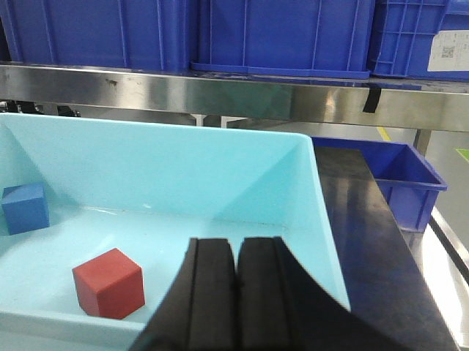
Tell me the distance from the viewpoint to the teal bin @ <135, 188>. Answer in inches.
14.6 inches, roughly.
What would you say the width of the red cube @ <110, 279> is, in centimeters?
It's about 4.9 centimeters across.
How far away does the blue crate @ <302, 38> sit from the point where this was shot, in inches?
The blue crate @ <302, 38> sits about 26.5 inches away.
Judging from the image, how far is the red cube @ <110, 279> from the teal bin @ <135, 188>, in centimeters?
14.2 centimeters or so.
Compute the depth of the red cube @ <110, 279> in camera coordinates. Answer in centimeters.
Approximately 23.8 centimeters.
